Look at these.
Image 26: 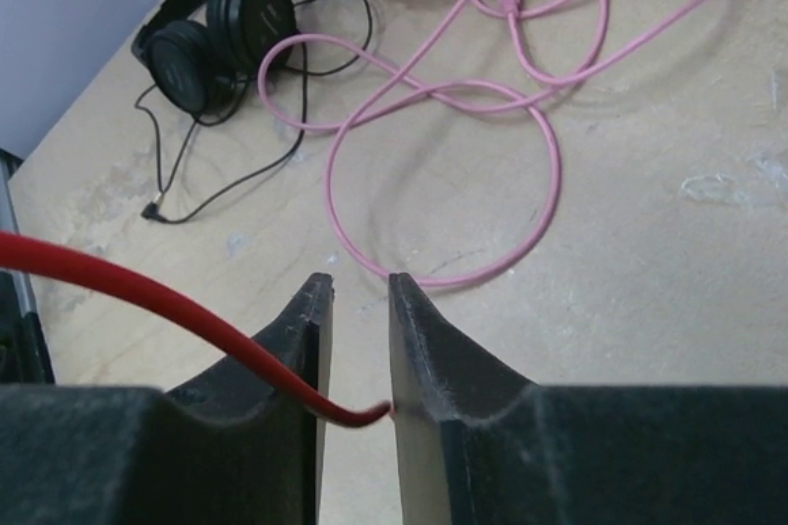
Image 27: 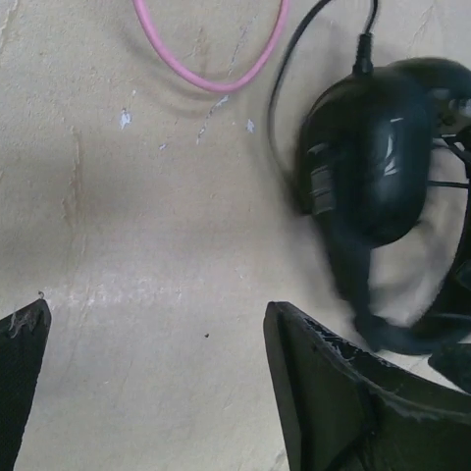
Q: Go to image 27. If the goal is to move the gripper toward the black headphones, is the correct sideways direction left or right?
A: right
